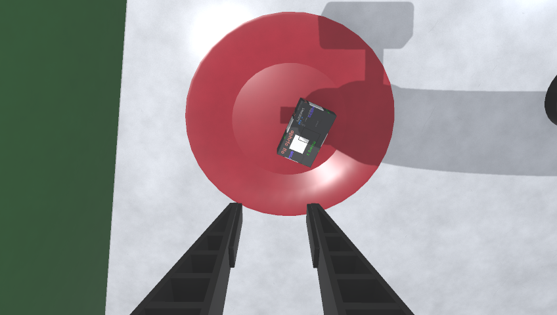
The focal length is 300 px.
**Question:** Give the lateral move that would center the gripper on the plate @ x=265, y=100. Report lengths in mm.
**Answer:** left 13 mm

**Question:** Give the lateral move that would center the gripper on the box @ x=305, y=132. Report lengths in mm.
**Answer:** right 36 mm

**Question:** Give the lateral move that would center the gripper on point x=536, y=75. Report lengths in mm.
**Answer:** right 314 mm

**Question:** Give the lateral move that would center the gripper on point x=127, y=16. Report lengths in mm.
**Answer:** left 167 mm

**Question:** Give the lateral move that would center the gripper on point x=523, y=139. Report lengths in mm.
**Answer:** right 323 mm

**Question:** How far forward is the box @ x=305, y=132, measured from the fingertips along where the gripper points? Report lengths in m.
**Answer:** ~0.240 m

